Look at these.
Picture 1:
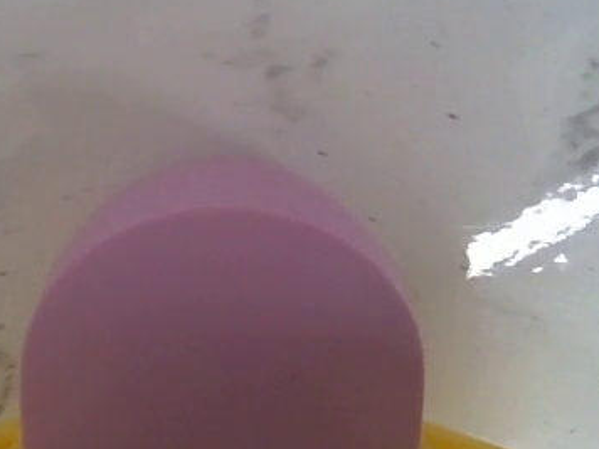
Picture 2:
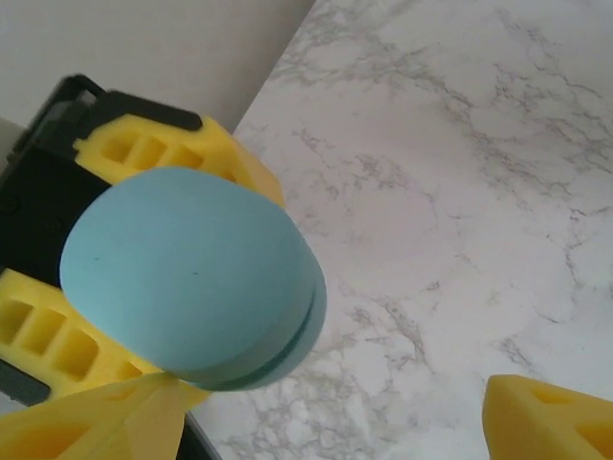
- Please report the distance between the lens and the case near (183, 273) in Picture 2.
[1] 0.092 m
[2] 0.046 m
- 1
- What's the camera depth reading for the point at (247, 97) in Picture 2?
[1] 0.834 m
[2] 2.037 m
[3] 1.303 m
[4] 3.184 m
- 1
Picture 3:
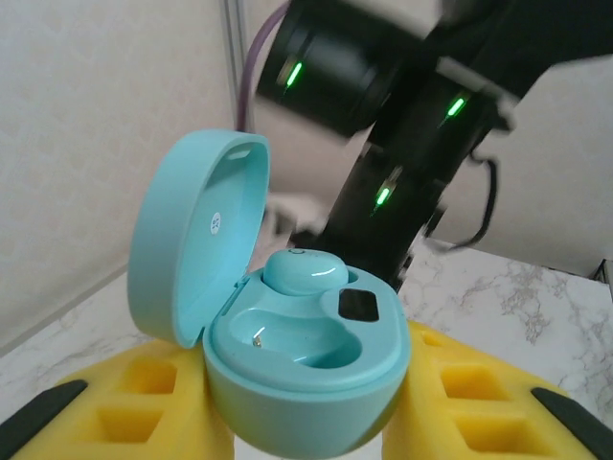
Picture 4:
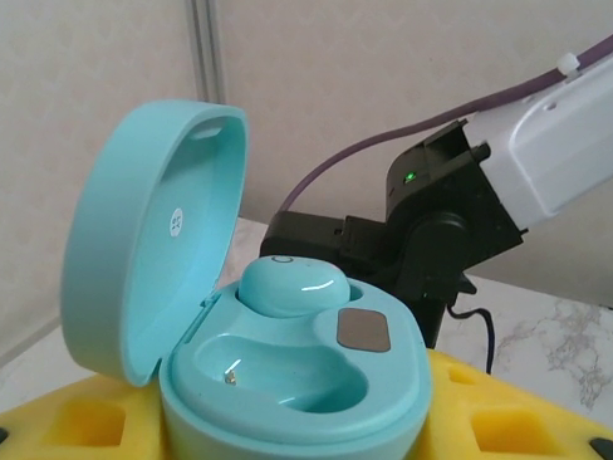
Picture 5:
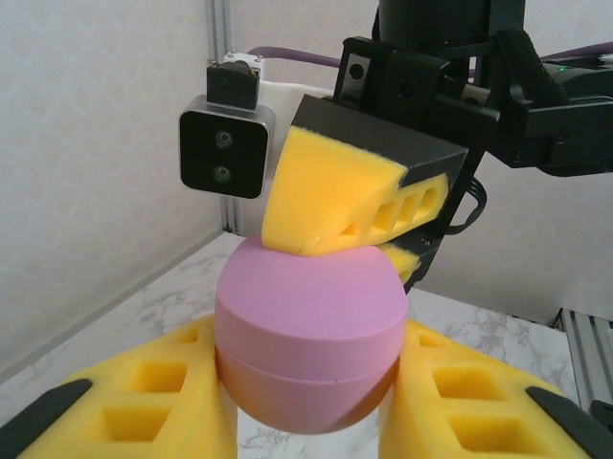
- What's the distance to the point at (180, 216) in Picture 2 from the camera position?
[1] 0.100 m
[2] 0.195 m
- 1
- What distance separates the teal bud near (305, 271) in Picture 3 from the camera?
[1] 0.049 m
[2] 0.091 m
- 2
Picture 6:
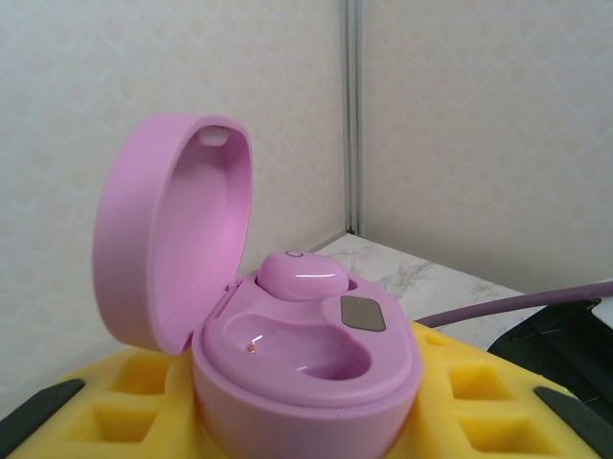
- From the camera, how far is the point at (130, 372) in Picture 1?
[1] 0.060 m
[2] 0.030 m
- 1
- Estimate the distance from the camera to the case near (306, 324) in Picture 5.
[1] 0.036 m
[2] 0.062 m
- 2
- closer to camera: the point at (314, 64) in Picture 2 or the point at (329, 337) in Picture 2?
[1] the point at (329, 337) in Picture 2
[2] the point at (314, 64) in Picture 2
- 1
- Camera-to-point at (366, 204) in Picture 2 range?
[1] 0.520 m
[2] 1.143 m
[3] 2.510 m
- 1
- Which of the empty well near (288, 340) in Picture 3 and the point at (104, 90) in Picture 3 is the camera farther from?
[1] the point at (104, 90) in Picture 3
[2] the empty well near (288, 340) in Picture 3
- 1
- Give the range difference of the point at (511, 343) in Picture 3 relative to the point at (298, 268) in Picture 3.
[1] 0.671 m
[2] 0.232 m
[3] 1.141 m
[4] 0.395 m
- 4
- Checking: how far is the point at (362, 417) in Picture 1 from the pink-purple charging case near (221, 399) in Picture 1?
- 0.014 m
